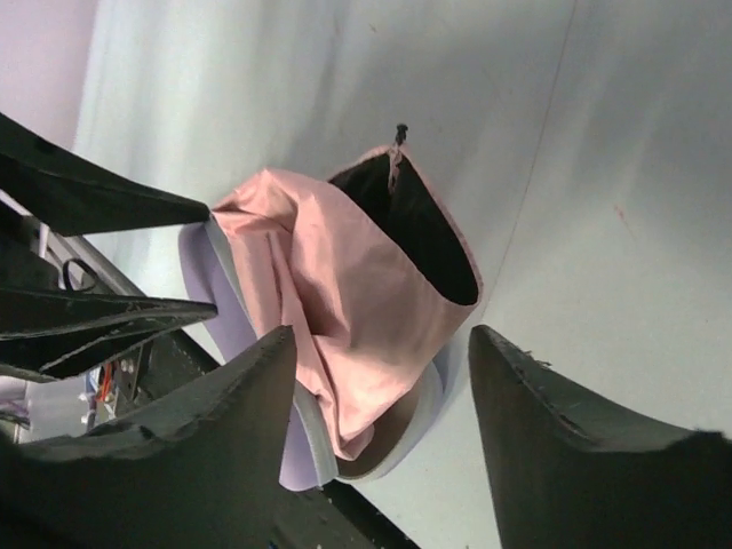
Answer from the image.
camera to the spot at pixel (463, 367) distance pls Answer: 8.3 inches
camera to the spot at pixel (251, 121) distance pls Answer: 13.5 inches
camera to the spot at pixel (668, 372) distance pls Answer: 6.1 inches
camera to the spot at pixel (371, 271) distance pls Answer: 6.1 inches
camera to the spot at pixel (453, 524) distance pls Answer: 8.4 inches
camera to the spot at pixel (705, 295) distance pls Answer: 5.9 inches
